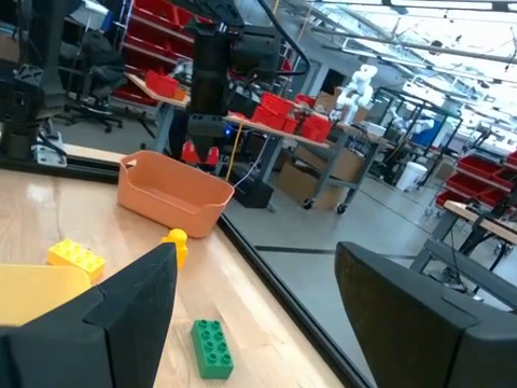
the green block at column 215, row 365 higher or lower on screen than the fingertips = lower
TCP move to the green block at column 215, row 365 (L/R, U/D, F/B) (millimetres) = 16 left, 228 down and 171 forward
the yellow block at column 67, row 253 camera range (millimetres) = 417
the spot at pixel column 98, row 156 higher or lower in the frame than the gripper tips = higher
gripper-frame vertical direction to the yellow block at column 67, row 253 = down
